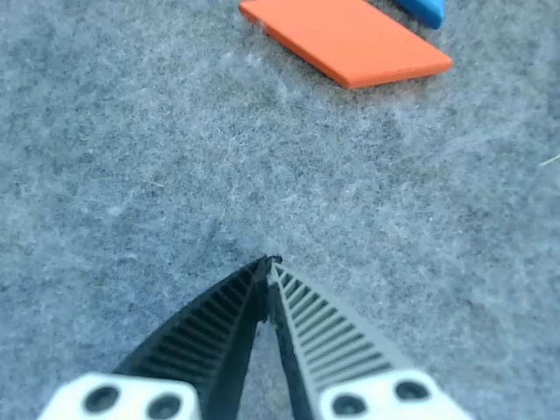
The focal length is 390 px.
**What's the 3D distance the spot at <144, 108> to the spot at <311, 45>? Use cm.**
6.5 centimeters

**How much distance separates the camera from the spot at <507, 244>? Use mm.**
131 millimeters

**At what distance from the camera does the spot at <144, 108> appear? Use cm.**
14.7 centimeters

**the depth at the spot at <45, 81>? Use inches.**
6.0 inches

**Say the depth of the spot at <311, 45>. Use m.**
0.134 meters

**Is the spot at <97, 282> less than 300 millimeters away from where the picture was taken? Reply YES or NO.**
YES

